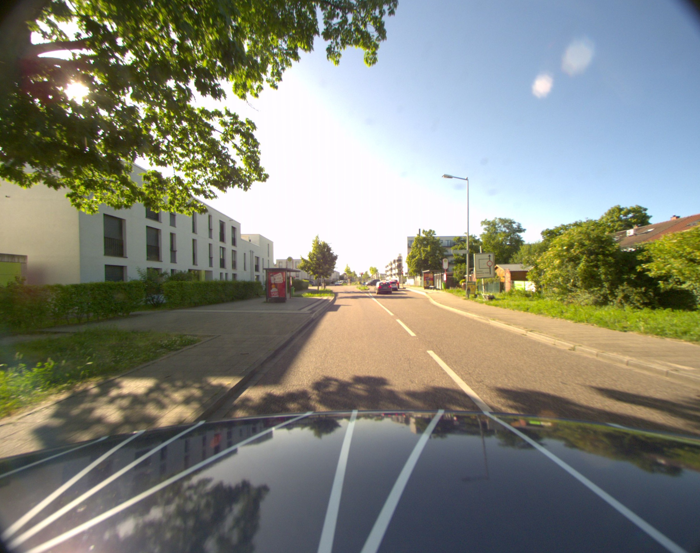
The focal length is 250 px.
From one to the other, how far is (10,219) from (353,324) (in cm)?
1785

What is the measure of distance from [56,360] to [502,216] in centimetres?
5838

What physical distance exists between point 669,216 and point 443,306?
3907cm

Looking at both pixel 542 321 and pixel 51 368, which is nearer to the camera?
pixel 51 368

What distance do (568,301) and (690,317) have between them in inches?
148

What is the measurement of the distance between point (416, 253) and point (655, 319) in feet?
141

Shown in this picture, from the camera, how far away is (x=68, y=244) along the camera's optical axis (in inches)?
515

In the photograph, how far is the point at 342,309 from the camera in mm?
15476

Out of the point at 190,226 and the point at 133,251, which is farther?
the point at 190,226

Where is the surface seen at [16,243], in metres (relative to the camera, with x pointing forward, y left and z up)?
(13.06, 16.56, 1.63)

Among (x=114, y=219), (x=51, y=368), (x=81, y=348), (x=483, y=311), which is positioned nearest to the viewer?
(x=51, y=368)

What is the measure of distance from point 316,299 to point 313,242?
11.3 m

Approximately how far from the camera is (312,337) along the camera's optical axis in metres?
7.79

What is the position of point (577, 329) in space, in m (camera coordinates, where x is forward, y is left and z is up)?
(7.25, -6.63, -1.55)

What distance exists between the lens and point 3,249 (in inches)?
514

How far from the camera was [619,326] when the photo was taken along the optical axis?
7.31 meters

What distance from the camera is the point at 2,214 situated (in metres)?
13.1

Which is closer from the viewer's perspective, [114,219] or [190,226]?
[114,219]

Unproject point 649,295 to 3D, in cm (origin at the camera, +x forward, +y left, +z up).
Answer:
(874, -1059, -68)

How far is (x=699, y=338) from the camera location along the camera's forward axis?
17.6 ft

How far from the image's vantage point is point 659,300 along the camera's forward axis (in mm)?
9187

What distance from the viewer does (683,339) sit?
18.3 ft

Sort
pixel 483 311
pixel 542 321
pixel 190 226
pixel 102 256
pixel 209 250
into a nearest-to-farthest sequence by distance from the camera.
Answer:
pixel 542 321, pixel 483 311, pixel 102 256, pixel 190 226, pixel 209 250
